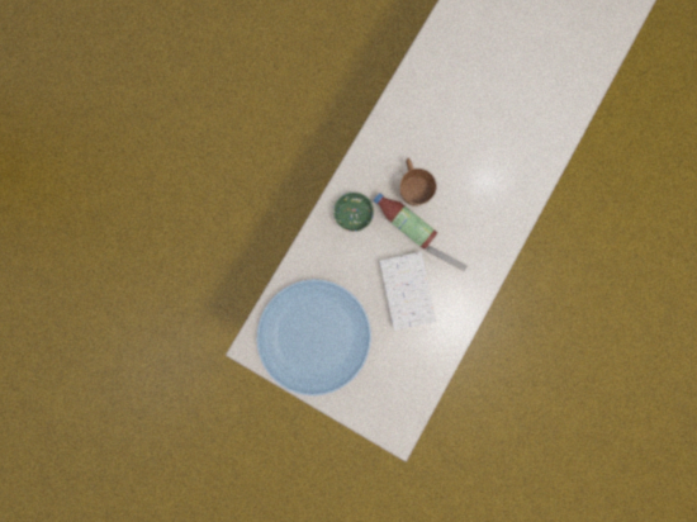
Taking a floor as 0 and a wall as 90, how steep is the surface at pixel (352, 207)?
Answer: 1°.
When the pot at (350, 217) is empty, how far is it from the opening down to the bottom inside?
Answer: 4.0cm.
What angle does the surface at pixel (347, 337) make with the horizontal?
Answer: 3°.
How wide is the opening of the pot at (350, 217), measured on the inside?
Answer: 9.7cm.
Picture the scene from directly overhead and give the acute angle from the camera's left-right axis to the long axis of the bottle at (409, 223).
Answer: 39°.
